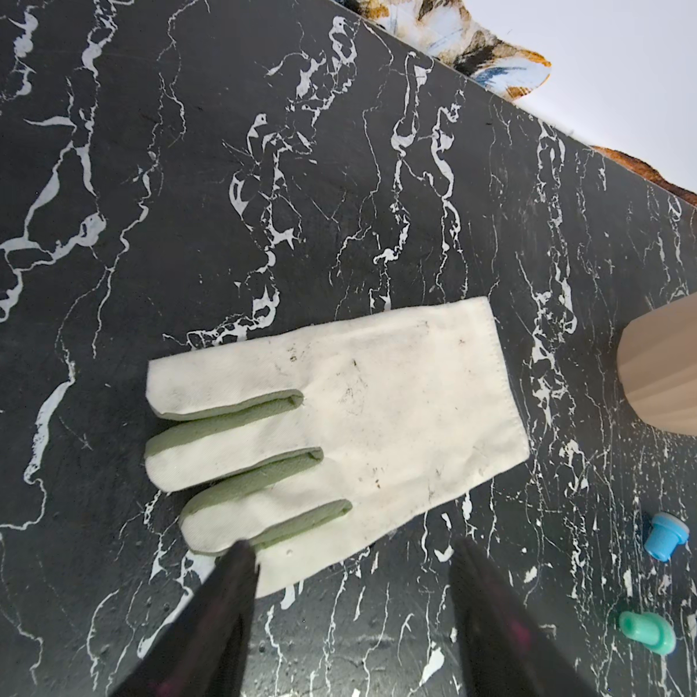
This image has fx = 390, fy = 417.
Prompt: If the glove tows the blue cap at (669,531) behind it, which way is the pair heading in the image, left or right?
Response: left

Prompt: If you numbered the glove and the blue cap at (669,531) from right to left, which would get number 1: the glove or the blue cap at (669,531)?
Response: the blue cap

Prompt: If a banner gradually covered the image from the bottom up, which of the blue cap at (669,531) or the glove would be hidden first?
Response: the blue cap

